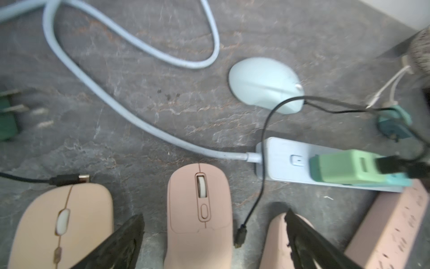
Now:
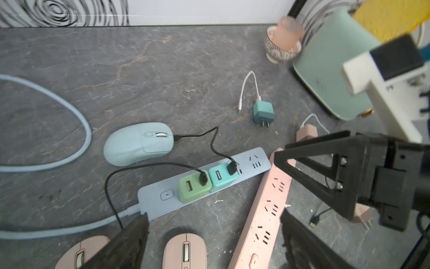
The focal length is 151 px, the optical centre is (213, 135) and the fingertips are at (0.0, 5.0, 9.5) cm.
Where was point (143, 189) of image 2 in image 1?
[274, 141]
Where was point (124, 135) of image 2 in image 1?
[265, 66]
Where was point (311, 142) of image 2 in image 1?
out of view
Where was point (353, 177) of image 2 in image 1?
out of view
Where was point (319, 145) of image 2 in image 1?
out of view
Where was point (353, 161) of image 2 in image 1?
out of view
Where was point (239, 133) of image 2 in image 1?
[361, 132]
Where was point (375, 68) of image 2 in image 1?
out of view
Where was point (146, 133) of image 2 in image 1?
[290, 78]
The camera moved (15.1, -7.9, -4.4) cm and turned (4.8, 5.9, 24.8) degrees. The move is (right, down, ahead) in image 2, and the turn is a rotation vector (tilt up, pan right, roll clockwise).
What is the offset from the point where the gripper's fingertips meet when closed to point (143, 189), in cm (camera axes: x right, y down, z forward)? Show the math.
Same point in image 1: (274, 141)
Lens distortion: small
Without the rotation = (274, 141) rotated by (-4.8, -5.9, -24.8) degrees = (257, 131)
Disparity in x = 257 − 143 = 114 px
Pixels from centre = 257 − 213 = 44 px
Depth = (focal length × move right − pixels from centre × move ahead) / disparity = (151 × 15.1 − 44 × (-4.4)) / 114 = (2280.1 − (-193.6)) / 114 = 2473.7 / 114 = 21.7 cm
Right of the camera ≈ -10.0 cm
Down from the camera ≈ 7.4 cm
Offset = (right, down, depth) − fingertips = (-10.0, 7.4, 21.7) − (0.0, 5.0, 9.5) = (-10.0, 2.4, 12.2) cm
Between the fingers? no
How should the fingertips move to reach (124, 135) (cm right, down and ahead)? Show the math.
Same point in image 1: (265, 66)
Lens distortion: small
Without the rotation = (265, 66) rotated by (-4.8, -5.9, -24.8) degrees = (218, 70)
Disparity in x = 218 − 124 = 94 px
Pixels from centre = 218 − 213 = 5 px
Depth = (focal length × move right − pixels from centre × move ahead) / disparity = (151 × 15.1 − 5 × (-4.4)) / 94 = (2280.1 − (-22)) / 94 = 2302.1 / 94 = 24.5 cm
Right of the camera = (x − centre x) × depth / focal length = (124 − 213) × 24.5 / 151 = -14.4 cm
Down from the camera = (y − centre y) × depth / focal length = (135 − 135) × 24.5 / 151 = 0.0 cm
Offset = (right, down, depth) − fingertips = (-14.4, 0.0, 24.5) − (0.0, 5.0, 9.5) = (-14.4, -5.0, 15.0) cm
Between the fingers? no
